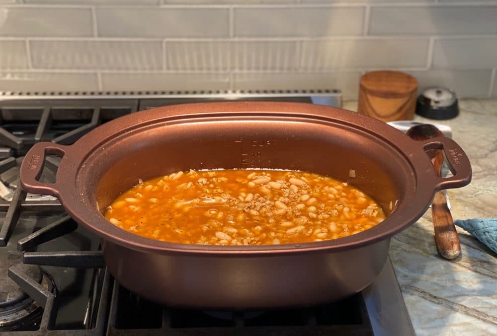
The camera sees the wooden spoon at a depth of 110 cm.
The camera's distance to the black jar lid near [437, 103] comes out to 132 cm.
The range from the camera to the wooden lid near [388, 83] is 128 cm.
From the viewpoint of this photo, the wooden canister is 126 cm away.
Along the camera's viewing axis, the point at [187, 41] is 131 cm out.
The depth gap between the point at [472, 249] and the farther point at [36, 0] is 22 cm.
